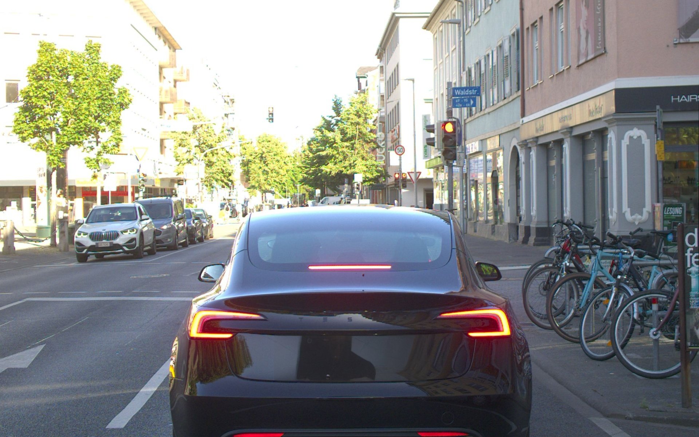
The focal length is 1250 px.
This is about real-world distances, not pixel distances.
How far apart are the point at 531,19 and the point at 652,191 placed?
14488mm

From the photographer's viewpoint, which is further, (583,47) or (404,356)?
(583,47)

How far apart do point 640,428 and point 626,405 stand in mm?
692

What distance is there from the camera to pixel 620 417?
8.52 m

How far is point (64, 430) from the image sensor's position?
8224 millimetres

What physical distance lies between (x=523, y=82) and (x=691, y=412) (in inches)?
1345

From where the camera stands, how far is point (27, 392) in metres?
9.77

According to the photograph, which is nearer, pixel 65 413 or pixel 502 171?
pixel 65 413

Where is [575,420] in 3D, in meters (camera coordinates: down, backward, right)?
(1.39, -8.47, 1.55)

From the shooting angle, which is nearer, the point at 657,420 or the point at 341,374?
the point at 341,374

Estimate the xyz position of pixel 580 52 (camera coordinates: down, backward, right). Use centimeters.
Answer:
(-423, -3280, 613)

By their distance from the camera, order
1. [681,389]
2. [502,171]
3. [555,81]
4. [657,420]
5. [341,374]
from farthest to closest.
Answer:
1. [502,171]
2. [555,81]
3. [681,389]
4. [657,420]
5. [341,374]

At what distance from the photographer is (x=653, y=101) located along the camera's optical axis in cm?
2697

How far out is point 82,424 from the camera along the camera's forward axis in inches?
332

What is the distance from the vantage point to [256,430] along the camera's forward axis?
223 inches

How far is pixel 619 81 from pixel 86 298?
46.6 ft

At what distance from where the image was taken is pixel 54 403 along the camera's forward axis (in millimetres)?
9261

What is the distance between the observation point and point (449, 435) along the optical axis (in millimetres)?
5703

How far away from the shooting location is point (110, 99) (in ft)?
170

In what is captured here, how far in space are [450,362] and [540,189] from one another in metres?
33.8

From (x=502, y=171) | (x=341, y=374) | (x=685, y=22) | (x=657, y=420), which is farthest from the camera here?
(x=502, y=171)

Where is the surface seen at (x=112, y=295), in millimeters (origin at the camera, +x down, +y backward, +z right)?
(1282, -19892, -3741)

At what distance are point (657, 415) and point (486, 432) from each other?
10.8ft
